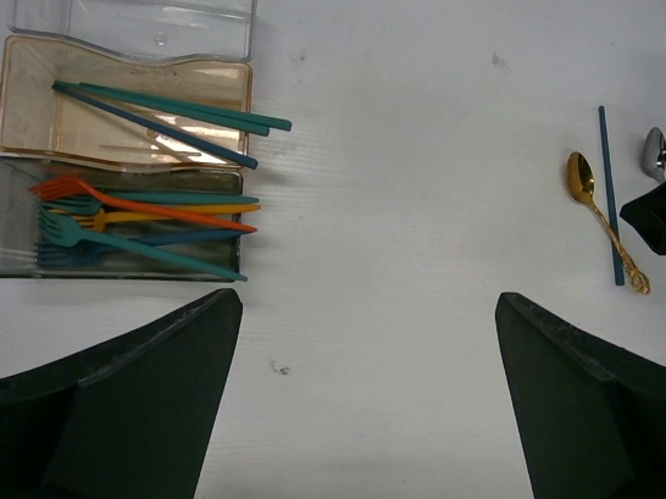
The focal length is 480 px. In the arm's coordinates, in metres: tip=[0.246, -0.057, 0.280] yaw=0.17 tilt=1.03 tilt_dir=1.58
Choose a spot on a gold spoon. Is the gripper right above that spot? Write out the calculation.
Gold spoon: pixel (581, 183)
Spot straight below the gripper: (299, 304)
Offset right in the picture ≈ 0.265 m
Offset up in the picture ≈ 0.117 m
Picture right, in the arm's axes = (cos(yaw), sin(yaw)) = (cos(0.17), sin(0.17)) = (0.986, 0.169)
Picture up, in the arm's axes = (-sin(yaw), cos(yaw)) = (-0.169, 0.986)
Move = offset right * picture right + offset up * picture up = 0.265 * (0.986, 0.169) + 0.117 * (-0.169, 0.986) = (0.242, 0.160) m
New position = tip + move = (0.246, -0.057) + (0.242, 0.160) = (0.488, 0.103) m
Distance to move = sqrt(0.242^2 + 0.160^2) = 0.290 m
Lined up (within 0.02 m)? 0.290 >= 0.02, so no
